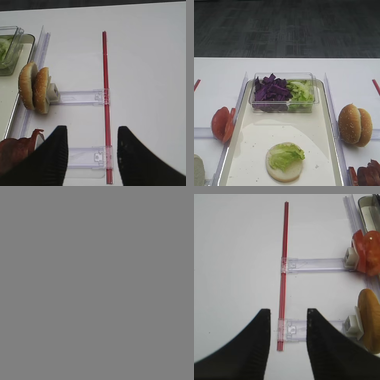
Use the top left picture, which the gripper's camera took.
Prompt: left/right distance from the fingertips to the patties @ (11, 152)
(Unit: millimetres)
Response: left: 123 millimetres

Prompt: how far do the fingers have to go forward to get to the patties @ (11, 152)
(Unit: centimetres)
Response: about 13.3 centimetres

